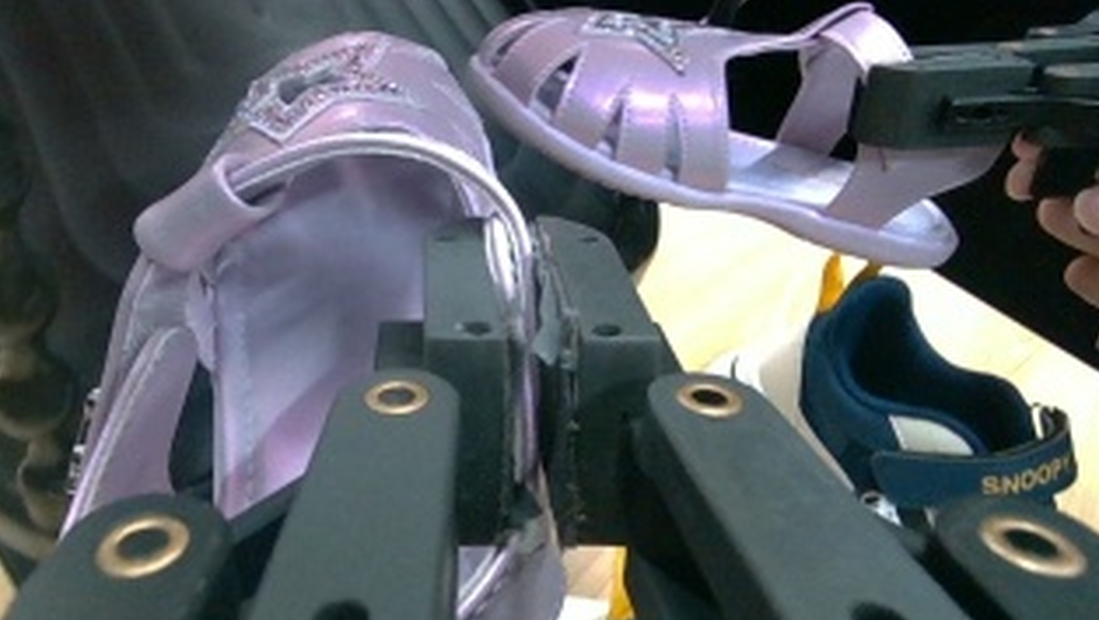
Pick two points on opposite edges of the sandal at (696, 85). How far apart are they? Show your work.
Actual size ≈ 15.4 cm
Edges: (494, 30), (987, 165)
Size in the image = √((987 - 494)² + (165 - 30)²) = 511 px
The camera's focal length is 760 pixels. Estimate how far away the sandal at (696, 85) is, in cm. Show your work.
Depth = focal length × actual size / size in the image = 760 × 15.4 / 511 = 22.9 cm
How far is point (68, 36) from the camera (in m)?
0.230
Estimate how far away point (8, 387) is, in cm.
14.4
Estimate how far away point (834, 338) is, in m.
0.322
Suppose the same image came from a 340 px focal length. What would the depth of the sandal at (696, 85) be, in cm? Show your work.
Depth = focal length × actual size / size in the image = 340 × 15.4 / 511 = 10.2 cm
